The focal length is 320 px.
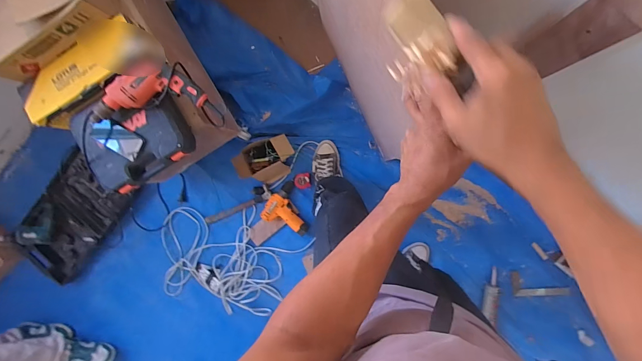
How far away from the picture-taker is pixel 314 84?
1.273 metres

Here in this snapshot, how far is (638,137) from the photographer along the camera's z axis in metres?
0.643

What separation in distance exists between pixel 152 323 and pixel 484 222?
58.85 inches

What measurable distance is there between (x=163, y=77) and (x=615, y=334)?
931 mm

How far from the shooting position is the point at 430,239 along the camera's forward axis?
1.294m

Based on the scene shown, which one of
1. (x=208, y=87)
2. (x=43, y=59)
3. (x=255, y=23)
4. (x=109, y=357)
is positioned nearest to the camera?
(x=43, y=59)

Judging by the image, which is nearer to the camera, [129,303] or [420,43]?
[420,43]

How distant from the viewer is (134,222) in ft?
4.382

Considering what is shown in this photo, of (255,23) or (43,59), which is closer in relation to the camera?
(43,59)

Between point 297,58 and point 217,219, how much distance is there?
73.3cm

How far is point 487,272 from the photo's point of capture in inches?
49.50

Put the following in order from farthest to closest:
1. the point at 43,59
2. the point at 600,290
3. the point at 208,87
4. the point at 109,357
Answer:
the point at 109,357 > the point at 208,87 > the point at 43,59 > the point at 600,290

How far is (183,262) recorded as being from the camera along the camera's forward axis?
4.560 ft

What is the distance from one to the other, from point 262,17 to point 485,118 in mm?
1218

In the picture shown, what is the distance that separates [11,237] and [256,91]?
47.50 inches

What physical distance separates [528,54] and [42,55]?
110.6cm

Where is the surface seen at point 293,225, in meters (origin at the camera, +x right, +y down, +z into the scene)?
(-0.112, 0.184, 1.313)

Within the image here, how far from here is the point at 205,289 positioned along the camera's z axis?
1.383 metres

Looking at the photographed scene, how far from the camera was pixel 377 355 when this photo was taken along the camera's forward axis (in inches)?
12.93

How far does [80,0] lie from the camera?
73.6 cm

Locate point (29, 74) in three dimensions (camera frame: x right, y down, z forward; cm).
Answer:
(-76.3, -27.7, 84.4)

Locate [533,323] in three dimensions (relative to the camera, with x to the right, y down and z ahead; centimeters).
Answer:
(82.1, 55.0, 125.2)
